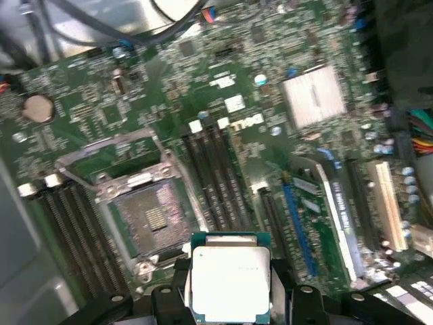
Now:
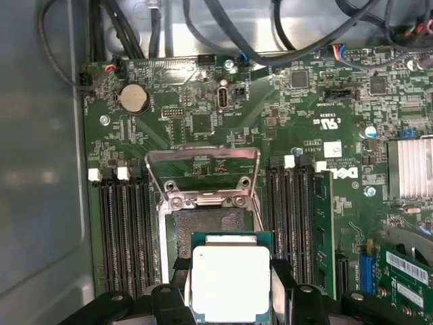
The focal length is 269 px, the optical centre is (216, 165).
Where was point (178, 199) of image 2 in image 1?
[112, 187]
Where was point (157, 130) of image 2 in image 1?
[72, 132]
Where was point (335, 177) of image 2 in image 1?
[243, 127]
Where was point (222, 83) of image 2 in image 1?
[116, 73]
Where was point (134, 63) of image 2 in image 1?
[28, 75]
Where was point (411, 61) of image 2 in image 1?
[280, 6]
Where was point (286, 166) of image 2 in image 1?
[194, 132]
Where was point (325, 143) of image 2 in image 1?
[227, 100]
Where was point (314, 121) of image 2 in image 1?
[211, 83]
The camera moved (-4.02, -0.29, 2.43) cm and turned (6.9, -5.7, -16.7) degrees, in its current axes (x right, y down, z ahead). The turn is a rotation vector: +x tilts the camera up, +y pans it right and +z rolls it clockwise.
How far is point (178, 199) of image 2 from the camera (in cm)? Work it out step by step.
In image 1: (112, 187)
Lens distortion: small
Without the rotation = (112, 187) rotated by (-6.9, 5.7, 16.7) degrees = (134, 192)
Shift in x = 134 − 178 = -44 px
Pixels from centre = 134 − 216 = -82 px
Depth = (focal length × move right − pixels from centre × move ahead) ÷ shift = (269 × (-4.02) − (-82) × 2.43) ÷ (-44) = (-1081.38 − (-199.26)) ÷ (-44) = -882.12 ÷ (-44) = 20.0 cm
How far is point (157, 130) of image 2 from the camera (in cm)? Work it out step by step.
In image 1: (72, 132)
Lens distortion: small
Without the rotation = (72, 132) rotated by (-6.9, 5.7, 16.7) degrees = (116, 131)
Shift in x = 116 − 157 = -41 px
Pixels from centre = 116 − 216 = -100 px
Depth = (focal length × move right − pixels from centre × move ahead) ÷ shift = (269 × (-4.02) − (-100) × 2.43) ÷ (-41) = (-1081.38 − (-243)) ÷ (-41) = -838.38 ÷ (-41) = 20.4 cm
